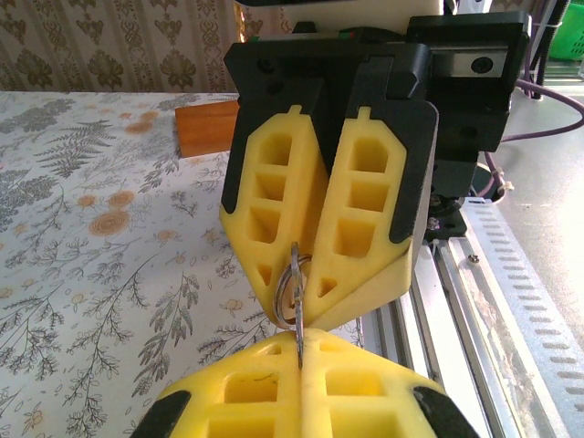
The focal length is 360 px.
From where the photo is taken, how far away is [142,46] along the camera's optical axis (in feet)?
2.092

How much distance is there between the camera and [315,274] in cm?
9.9

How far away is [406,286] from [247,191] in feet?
0.185

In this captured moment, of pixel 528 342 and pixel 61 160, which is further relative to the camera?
pixel 61 160

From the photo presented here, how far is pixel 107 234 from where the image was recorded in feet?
1.178

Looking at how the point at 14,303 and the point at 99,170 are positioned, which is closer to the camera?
the point at 14,303

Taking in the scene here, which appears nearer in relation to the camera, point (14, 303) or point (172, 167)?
point (14, 303)

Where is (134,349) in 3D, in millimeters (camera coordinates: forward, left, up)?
(265, 121, -98)

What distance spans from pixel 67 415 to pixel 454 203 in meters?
0.357

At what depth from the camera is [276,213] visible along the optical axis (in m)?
0.108

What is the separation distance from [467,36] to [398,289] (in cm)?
8.0

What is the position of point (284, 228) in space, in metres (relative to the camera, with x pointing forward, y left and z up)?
(0.105, 0.003, -0.003)

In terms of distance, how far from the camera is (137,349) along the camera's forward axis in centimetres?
26.6

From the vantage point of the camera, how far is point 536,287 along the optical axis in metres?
0.305

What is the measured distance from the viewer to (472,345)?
0.875 feet

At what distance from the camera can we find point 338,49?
4.53 inches

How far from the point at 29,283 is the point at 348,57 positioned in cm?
34.1

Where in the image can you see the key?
(296, 301)
